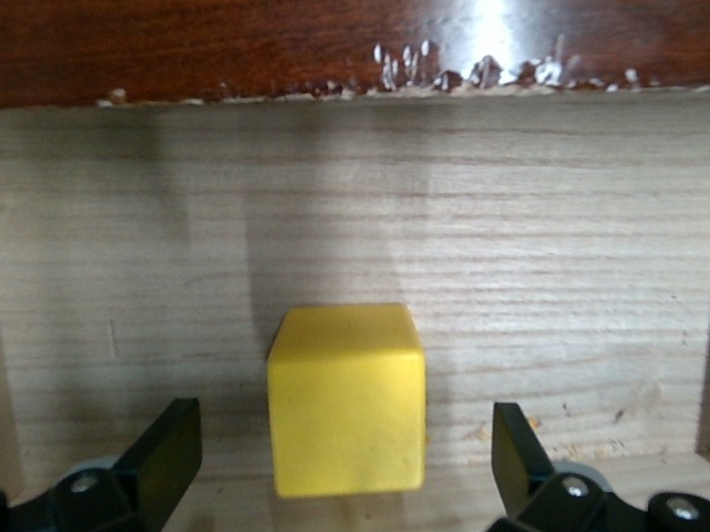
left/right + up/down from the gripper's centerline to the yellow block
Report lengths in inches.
left 0.0 and up 0.8
